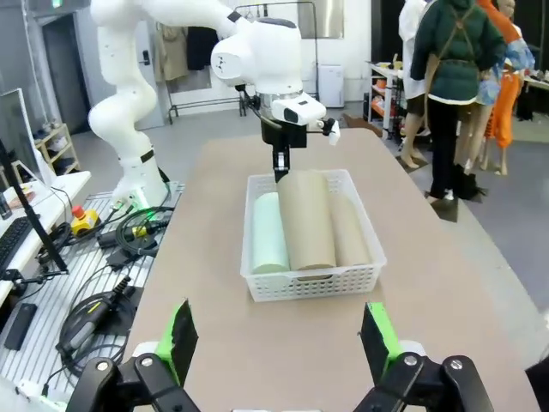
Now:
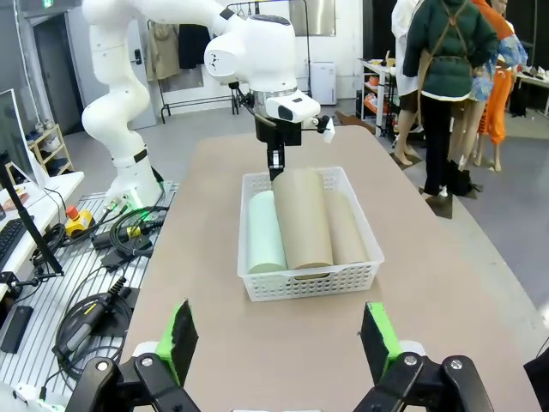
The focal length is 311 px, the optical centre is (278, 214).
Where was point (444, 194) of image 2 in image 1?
[450, 197]
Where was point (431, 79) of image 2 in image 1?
[439, 82]
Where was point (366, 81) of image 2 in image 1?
[374, 84]
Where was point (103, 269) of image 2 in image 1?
[108, 268]
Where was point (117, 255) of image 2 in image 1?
[123, 254]
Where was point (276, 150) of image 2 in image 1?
[281, 152]
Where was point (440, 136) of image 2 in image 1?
[447, 140]
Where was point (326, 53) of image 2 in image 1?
[334, 56]
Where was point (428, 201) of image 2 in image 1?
[433, 204]
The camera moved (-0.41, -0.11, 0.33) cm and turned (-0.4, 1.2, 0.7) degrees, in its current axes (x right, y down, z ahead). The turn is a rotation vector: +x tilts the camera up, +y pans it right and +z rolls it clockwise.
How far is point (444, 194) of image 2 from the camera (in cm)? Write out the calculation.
In image 1: (450, 197)
Lens distortion: too large to triangulate
Estimated depth ≈ 202.6 cm
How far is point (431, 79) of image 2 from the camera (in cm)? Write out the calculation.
In image 1: (439, 82)
Lens distortion: too large to triangulate
Estimated depth ≈ 156.5 cm
